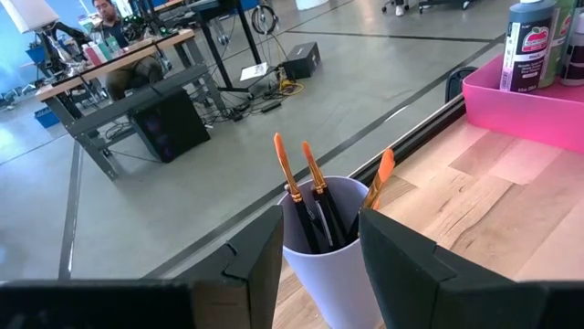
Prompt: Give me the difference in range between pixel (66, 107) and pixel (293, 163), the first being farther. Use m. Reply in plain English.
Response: 0.33 m farther.

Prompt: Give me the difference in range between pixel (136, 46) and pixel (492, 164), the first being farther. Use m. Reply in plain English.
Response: 1.97 m farther.

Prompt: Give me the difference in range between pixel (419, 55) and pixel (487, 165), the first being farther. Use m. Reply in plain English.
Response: 2.37 m farther.

